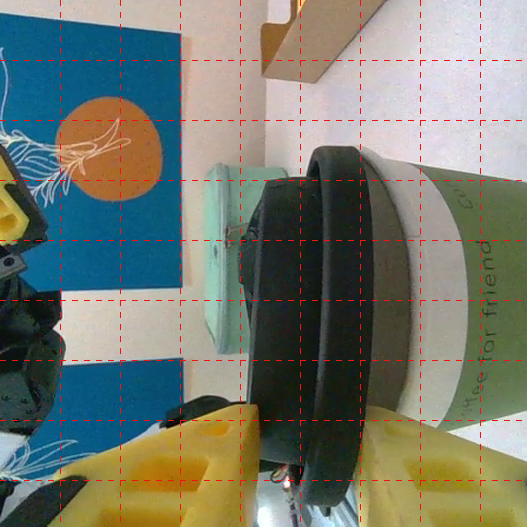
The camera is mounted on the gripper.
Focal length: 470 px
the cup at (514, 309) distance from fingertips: 55 millimetres
